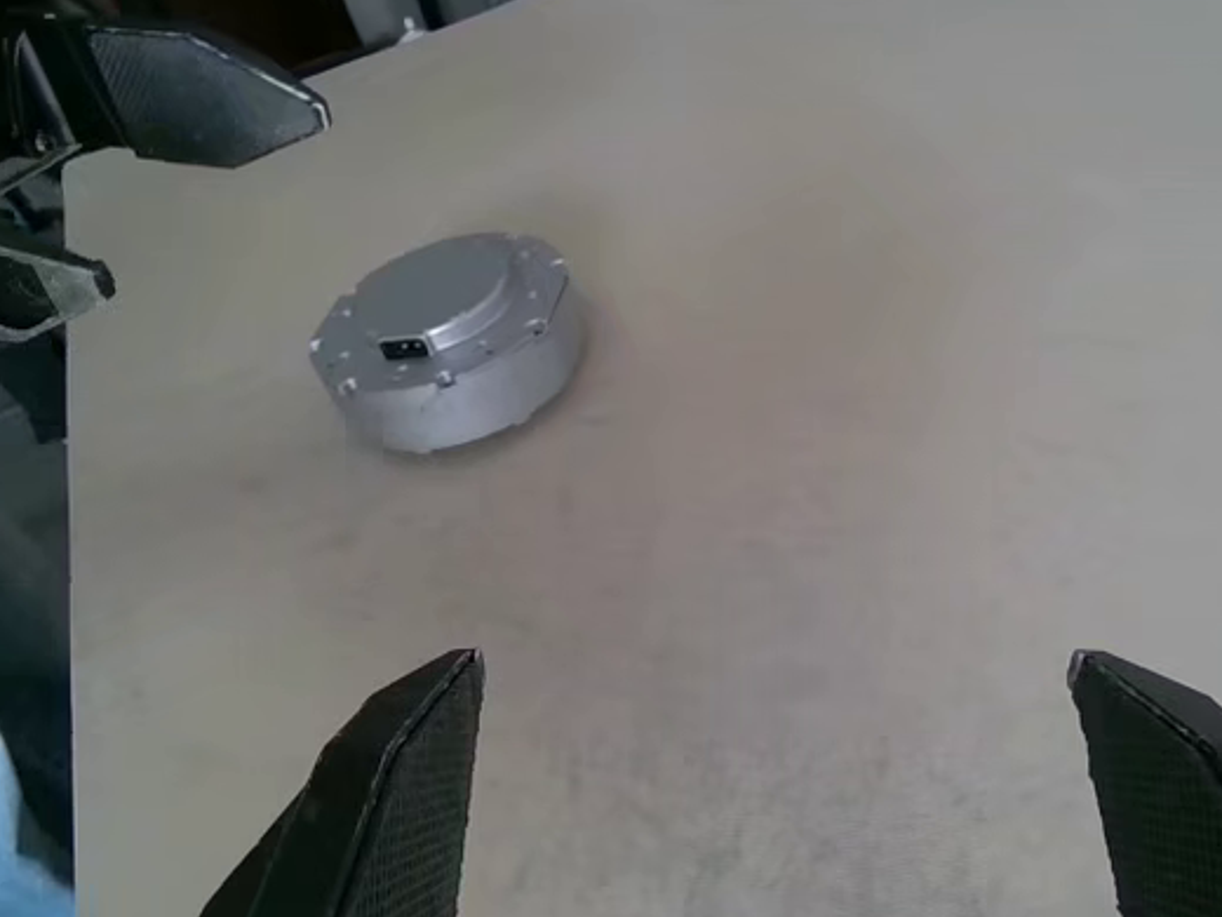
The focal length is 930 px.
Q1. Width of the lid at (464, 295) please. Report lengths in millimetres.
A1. 90

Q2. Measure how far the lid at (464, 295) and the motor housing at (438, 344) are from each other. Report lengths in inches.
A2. 0.8

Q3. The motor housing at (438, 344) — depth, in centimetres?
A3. 29.9

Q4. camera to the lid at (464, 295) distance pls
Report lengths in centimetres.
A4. 30.6

